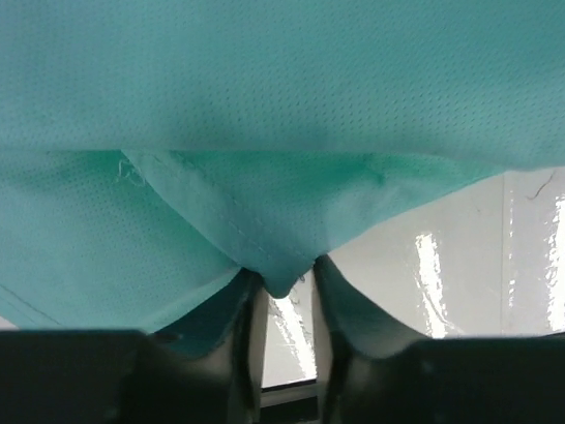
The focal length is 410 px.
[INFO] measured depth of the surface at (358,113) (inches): 4
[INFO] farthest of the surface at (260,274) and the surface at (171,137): surface at (260,274)
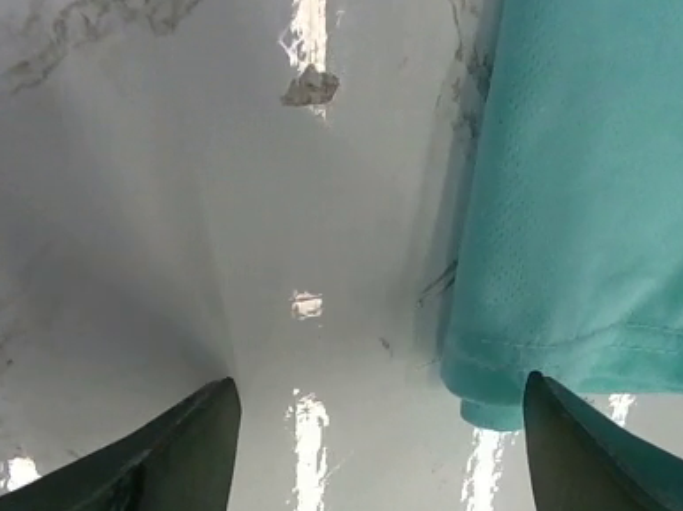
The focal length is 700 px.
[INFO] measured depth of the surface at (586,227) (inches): 6
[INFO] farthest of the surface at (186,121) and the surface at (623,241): surface at (623,241)
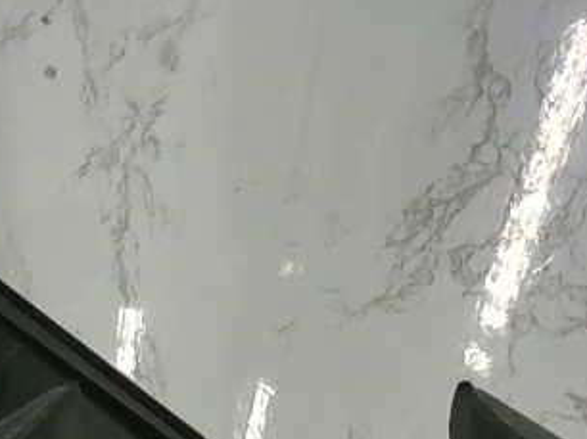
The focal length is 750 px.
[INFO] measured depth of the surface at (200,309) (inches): 14
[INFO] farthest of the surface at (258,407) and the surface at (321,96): surface at (258,407)
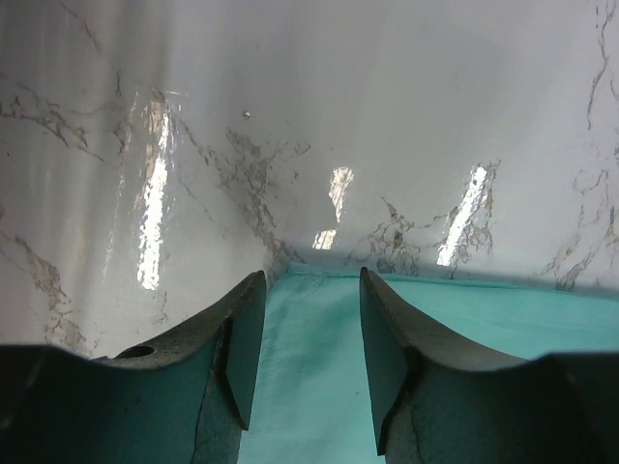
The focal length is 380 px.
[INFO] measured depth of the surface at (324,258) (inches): 7
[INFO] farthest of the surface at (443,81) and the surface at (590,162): surface at (590,162)
